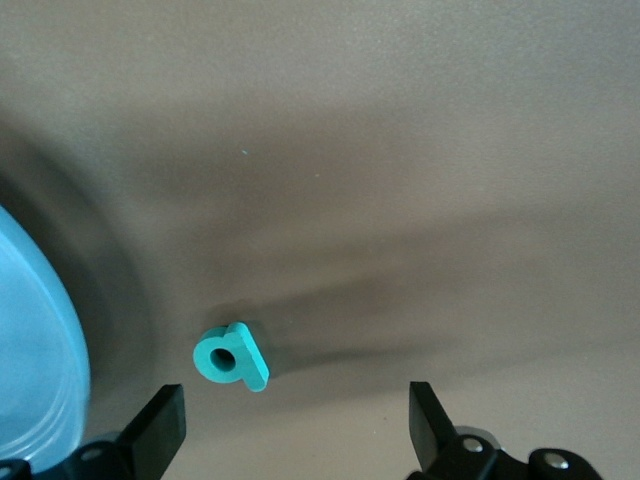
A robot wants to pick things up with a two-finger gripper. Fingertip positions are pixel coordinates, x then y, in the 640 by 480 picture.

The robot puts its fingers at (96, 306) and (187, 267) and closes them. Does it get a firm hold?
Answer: No

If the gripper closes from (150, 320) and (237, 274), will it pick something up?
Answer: No

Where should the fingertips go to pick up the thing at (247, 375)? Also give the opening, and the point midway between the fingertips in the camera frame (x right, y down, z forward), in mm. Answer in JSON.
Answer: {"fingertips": [[181, 372], [283, 345]], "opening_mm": 47, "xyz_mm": [-39, 49, 165]}

